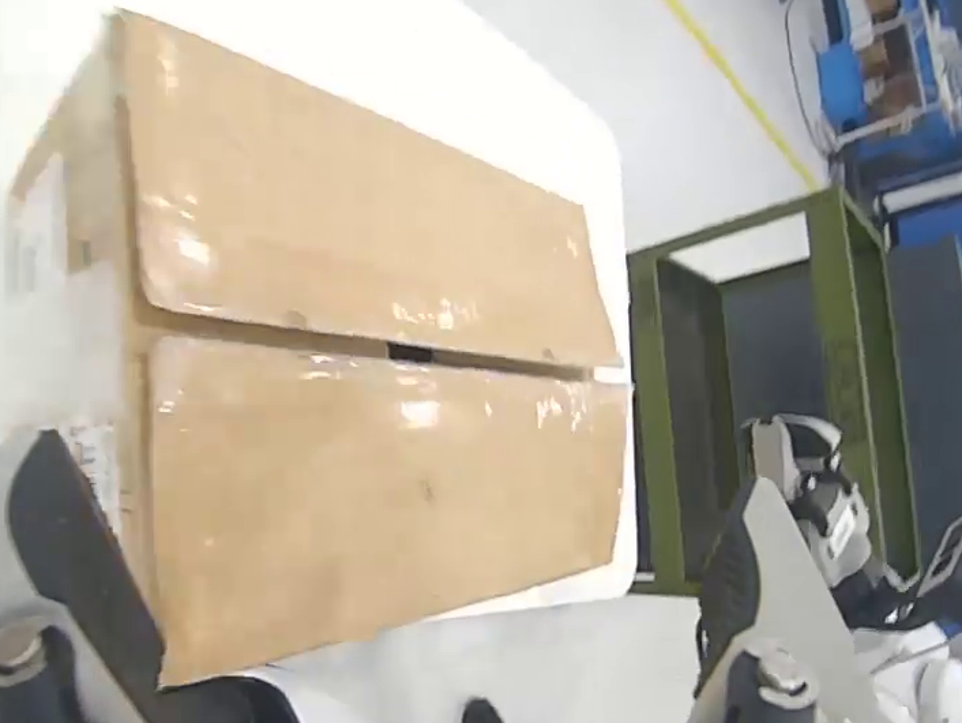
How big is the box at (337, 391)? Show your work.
Physical size: about 24.4 cm
Endpoints: (244, 57), (403, 623)
Size in pixels = sqrt((403 - 244)^2 + (623 - 57)^2) = 588 px
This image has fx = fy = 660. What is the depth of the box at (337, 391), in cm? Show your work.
Depth = focal length * physical size / size in pixels = 660 * 24.4 / 588 = 27.4 cm
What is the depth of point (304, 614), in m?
0.253
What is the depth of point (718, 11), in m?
3.217
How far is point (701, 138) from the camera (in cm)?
288.6
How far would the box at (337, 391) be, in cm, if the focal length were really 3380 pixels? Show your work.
Depth = focal length * physical size / size in pixels = 3380 * 24.4 / 588 = 140.3 cm
